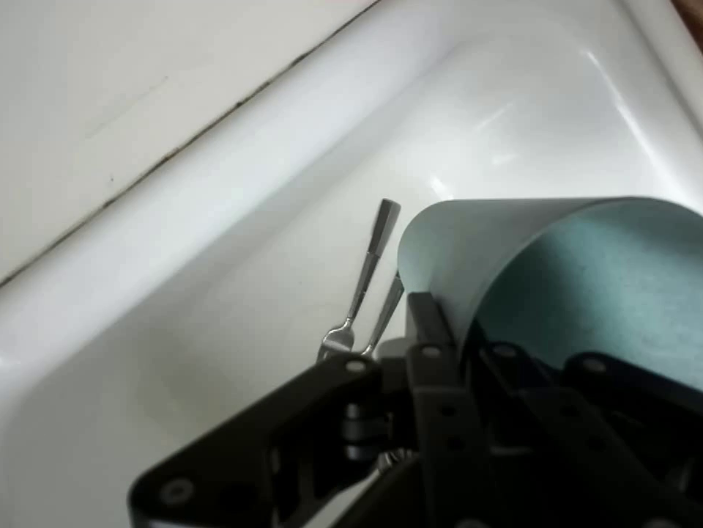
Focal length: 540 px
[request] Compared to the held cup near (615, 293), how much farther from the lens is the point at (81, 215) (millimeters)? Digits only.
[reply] 63
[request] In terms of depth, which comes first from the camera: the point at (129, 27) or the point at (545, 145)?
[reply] point at (129, 27)
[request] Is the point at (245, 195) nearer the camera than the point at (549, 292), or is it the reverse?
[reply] point at (549, 292)
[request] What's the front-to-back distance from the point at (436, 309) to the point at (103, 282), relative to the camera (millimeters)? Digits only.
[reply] 104
